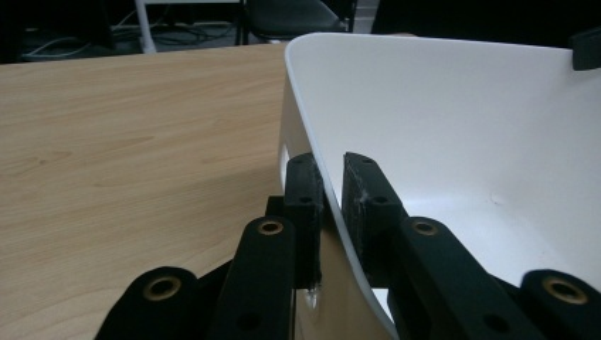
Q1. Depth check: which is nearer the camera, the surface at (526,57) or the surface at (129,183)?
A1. The surface at (526,57).

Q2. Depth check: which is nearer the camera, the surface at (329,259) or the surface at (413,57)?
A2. The surface at (329,259).

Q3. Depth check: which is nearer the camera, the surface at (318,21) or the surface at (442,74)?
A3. The surface at (442,74).

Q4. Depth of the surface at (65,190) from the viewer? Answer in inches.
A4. 10.0 inches.

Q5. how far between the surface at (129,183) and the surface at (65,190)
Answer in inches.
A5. 1.9 inches.

